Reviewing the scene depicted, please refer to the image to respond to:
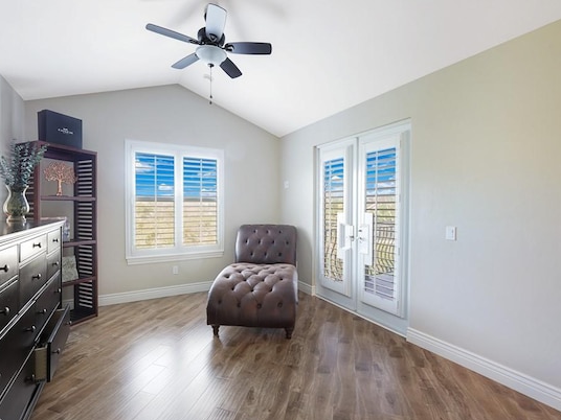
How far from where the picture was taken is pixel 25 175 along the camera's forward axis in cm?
221

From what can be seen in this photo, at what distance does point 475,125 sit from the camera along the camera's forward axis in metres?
2.41

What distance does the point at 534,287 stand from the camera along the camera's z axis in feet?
6.84

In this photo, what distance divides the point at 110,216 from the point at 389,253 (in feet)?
11.1

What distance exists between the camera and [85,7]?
2071mm

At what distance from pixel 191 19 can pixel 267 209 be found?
2905 millimetres

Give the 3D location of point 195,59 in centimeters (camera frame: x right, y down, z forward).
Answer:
(-72, -126, 245)

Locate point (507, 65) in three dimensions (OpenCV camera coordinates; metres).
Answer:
(1.63, -1.04, 2.23)

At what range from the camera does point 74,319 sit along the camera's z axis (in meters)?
3.03

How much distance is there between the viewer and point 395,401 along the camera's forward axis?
1.95 meters

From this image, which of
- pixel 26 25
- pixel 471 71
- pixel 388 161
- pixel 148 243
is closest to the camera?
pixel 26 25

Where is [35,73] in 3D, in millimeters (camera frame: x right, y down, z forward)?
(-2303, -1279, 2666)

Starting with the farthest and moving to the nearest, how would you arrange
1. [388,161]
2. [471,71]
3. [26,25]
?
[388,161] → [471,71] → [26,25]

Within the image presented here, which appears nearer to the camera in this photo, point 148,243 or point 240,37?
point 240,37

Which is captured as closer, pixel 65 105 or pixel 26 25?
pixel 26 25

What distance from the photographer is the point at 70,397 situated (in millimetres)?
1861

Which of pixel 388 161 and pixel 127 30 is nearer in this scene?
pixel 127 30

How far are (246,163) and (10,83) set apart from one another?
286 centimetres

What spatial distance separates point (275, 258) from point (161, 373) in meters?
2.15

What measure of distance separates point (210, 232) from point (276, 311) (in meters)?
2.03

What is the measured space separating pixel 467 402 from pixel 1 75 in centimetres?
451

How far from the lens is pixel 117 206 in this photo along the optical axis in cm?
369

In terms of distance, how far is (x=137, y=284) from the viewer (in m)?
3.85
